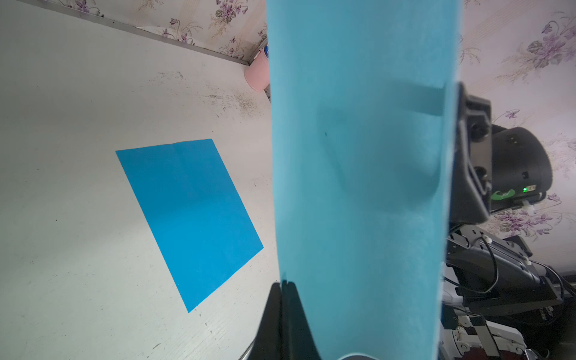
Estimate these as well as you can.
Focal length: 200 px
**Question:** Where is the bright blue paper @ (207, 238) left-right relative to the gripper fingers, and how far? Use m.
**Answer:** Left: 0.162 meters.

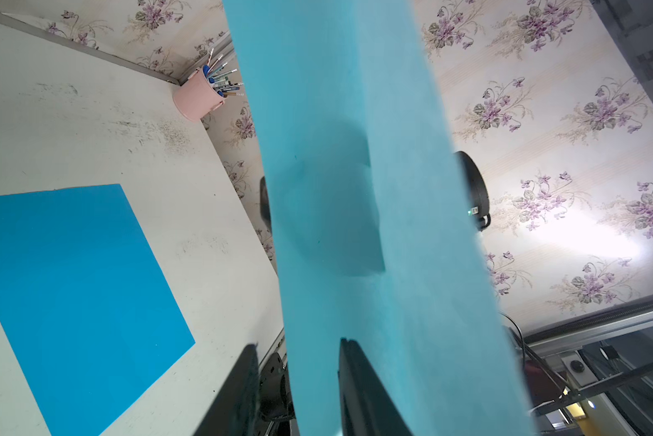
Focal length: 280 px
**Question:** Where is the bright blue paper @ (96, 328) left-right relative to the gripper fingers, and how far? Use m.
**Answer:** Left: 0.278 meters.

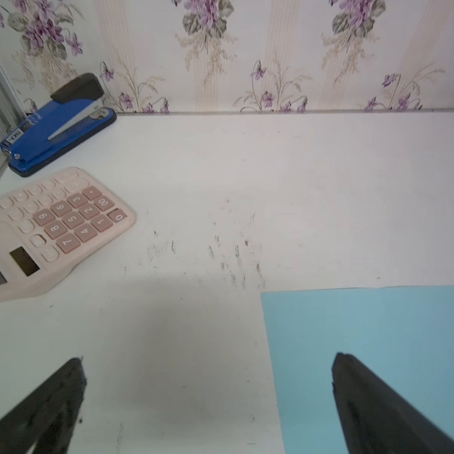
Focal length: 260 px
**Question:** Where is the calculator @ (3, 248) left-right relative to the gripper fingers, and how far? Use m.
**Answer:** Left: 0.183 meters.

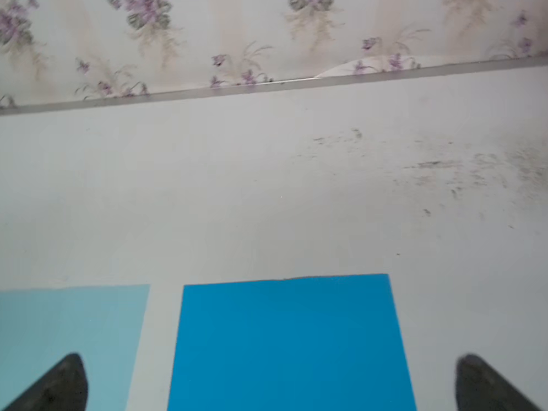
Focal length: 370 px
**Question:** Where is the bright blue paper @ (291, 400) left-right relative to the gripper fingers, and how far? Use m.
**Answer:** Right: 0.021 meters.

